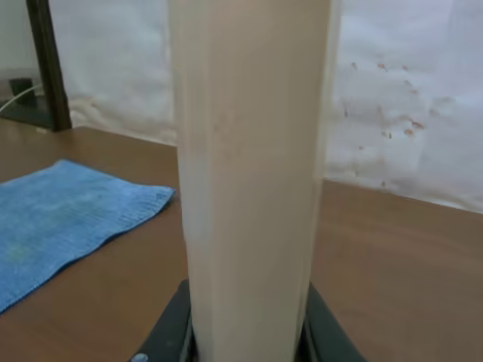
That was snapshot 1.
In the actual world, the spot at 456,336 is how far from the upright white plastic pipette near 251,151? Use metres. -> 0.304 m
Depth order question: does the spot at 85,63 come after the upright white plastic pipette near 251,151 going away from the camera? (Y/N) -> Y
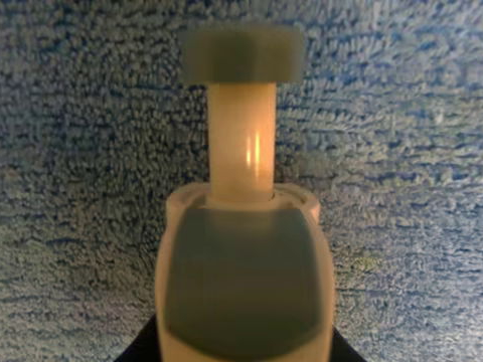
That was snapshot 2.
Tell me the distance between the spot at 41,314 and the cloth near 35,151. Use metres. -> 0.058 m
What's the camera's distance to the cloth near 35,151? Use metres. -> 0.079 m
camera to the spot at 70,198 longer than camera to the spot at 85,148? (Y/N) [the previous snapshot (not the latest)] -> N
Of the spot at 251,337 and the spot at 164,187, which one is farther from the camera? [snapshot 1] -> The spot at 164,187
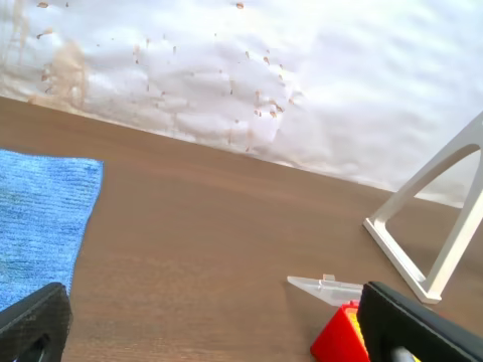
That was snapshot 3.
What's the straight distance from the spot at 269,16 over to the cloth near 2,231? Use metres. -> 0.498 m
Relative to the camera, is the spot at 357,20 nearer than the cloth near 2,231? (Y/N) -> N
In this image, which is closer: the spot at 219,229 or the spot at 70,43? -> The spot at 219,229
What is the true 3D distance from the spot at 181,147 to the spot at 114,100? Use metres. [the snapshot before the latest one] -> 0.019 m
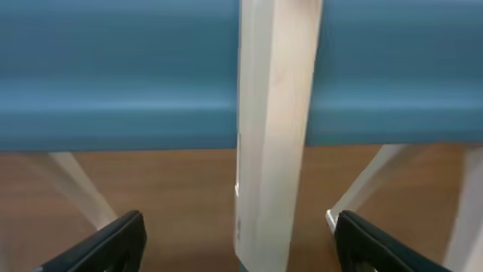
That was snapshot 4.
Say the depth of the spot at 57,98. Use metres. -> 0.104 m
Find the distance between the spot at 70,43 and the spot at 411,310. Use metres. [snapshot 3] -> 0.582 m
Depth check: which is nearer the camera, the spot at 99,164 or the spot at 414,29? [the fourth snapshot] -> The spot at 414,29
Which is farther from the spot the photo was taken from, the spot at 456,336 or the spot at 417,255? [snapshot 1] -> The spot at 417,255
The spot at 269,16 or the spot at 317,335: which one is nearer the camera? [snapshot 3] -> The spot at 317,335
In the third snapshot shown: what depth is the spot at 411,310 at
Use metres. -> 0.077 m
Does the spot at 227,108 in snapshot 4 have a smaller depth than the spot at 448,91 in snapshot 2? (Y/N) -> N
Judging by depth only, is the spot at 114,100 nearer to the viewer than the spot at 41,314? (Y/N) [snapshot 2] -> Y
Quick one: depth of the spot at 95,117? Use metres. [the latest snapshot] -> 0.107 m
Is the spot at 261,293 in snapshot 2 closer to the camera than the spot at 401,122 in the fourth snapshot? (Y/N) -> Y
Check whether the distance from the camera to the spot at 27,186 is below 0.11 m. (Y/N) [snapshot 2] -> Y
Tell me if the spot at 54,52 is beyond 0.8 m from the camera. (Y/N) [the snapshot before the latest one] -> N
